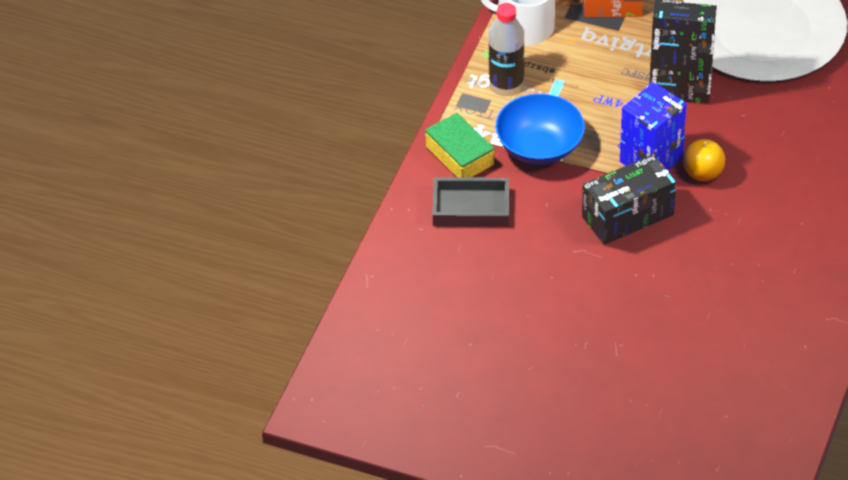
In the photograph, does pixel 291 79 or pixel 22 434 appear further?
pixel 291 79

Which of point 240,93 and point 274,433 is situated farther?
point 240,93

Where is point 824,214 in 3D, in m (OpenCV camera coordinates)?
(0.596, -0.038, 4.456)

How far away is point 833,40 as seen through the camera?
4.671m

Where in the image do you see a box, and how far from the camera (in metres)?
(653,127), 4.410 metres

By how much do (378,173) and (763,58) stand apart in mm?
1304

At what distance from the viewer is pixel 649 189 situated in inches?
173.01

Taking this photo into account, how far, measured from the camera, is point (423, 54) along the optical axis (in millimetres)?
6012

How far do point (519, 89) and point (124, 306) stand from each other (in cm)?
125.0

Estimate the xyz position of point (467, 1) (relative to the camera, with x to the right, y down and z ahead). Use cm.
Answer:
(8.9, -48.7, 610.9)

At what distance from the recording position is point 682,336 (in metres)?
4.308

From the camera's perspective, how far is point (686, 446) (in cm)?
417.7

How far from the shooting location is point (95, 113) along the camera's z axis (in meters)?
5.922

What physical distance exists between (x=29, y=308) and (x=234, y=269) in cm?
39.0

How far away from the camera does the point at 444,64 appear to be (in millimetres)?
5992

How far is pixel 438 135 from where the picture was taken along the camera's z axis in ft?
14.834

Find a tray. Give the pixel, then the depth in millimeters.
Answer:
[470, 201], 4483 millimeters

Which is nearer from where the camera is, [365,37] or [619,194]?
[619,194]

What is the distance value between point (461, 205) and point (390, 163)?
134.9 centimetres
